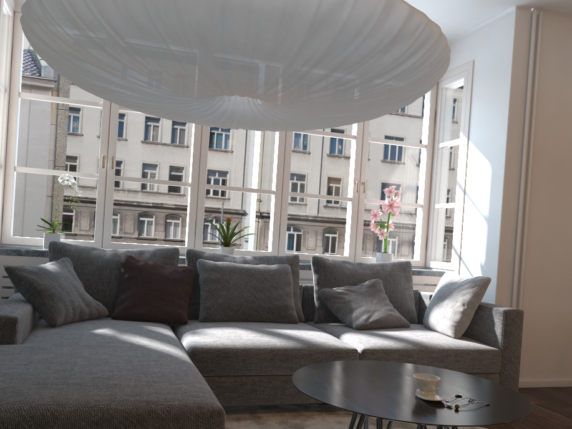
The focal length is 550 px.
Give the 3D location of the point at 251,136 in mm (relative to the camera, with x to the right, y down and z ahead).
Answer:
(-3590, -8069, 58082)

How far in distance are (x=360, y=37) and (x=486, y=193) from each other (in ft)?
10.0

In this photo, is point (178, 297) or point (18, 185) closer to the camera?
point (178, 297)

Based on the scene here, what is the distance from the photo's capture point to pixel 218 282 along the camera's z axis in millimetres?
3536

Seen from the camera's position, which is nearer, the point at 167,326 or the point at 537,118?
the point at 167,326

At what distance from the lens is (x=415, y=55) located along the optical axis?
1.67 m

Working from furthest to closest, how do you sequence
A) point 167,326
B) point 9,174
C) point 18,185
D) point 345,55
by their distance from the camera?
point 18,185 → point 9,174 → point 167,326 → point 345,55

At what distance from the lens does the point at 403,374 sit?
2.20 metres

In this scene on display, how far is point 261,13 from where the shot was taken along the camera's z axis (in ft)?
4.59

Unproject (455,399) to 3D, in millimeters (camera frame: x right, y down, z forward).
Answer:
(586, 638, 1880)

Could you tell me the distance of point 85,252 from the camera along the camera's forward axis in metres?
3.49

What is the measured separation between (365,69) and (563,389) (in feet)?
11.6

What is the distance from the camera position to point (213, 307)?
11.3 ft

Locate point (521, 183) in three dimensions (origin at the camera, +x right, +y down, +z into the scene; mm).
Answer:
(1723, -223, 4084)

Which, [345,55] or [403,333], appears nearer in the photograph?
[345,55]

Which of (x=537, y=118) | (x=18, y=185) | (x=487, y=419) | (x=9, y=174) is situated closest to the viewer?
(x=487, y=419)

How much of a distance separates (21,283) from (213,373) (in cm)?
115

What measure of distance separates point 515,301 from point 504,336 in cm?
76

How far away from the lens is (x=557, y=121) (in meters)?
4.23

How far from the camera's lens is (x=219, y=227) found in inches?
2271

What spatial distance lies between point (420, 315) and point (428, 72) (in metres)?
2.79

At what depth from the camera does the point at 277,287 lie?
12.0ft

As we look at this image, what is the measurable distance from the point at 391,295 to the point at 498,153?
132 cm
